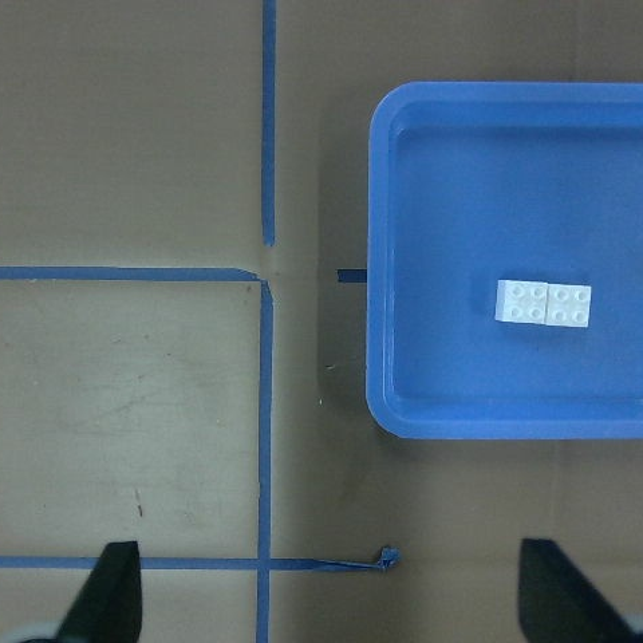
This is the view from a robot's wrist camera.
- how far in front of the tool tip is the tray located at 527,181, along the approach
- Around 34.7 cm to go.
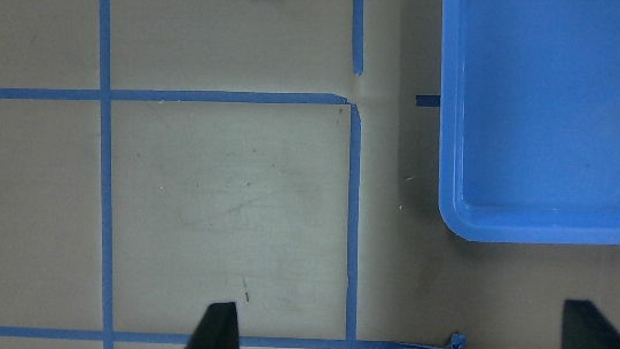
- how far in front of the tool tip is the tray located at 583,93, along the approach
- Around 34.2 cm to go.
